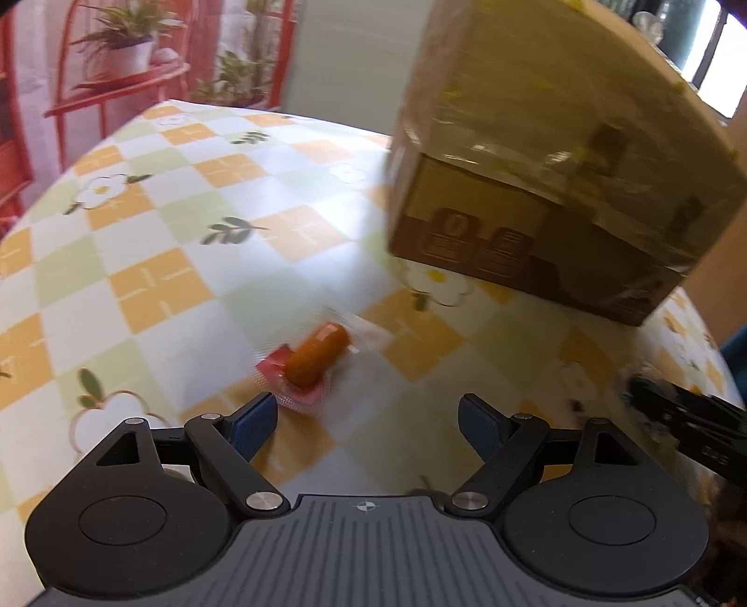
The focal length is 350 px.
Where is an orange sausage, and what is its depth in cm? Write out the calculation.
Position in the image: (327, 342)
Edge pixels: (290, 382), (344, 328)
Span in pixels = sqrt((344 - 290)^2 + (382 - 328)^2) = 76 px
True span: about 3.9 cm
Depth = focal length * true span / span in pixels = 350 * 3.9 / 76 = 18.0 cm
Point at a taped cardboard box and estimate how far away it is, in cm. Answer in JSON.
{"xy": [556, 163], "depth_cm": 17.9}
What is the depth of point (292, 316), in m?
0.198
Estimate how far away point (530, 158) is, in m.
0.180
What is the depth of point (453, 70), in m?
0.149
